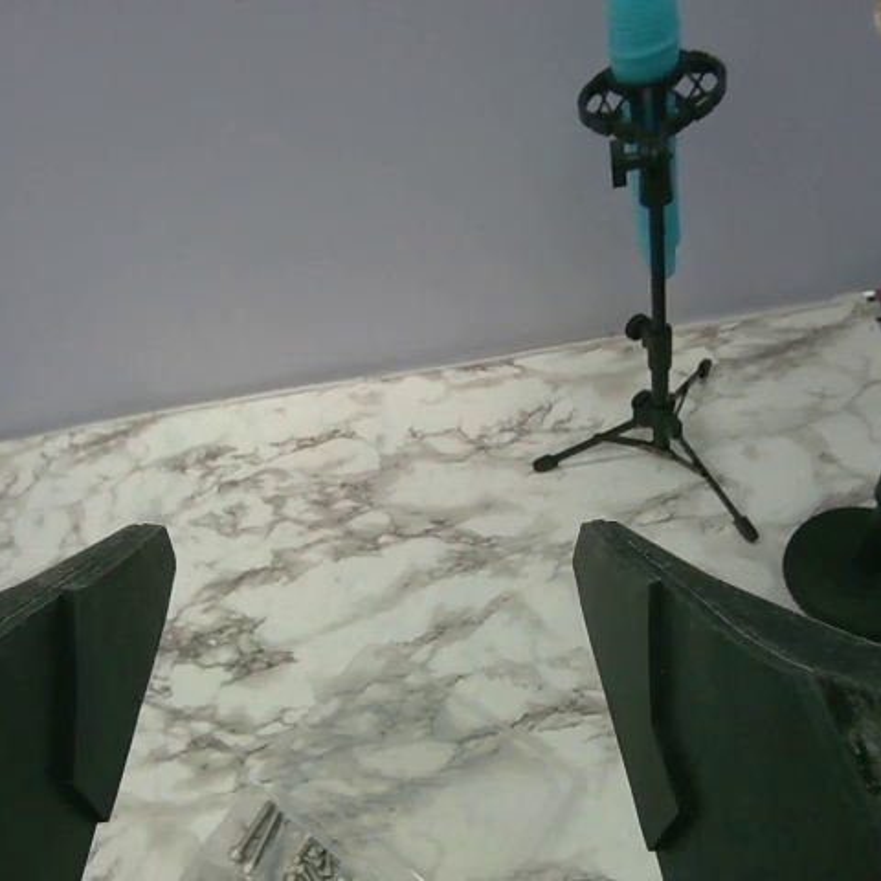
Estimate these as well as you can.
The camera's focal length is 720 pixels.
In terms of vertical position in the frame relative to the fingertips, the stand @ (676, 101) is further up.
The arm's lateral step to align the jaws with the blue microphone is 17.1 cm right.
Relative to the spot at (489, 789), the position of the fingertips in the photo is higher.
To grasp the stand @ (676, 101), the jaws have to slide right.
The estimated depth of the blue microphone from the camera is 44.7 cm.
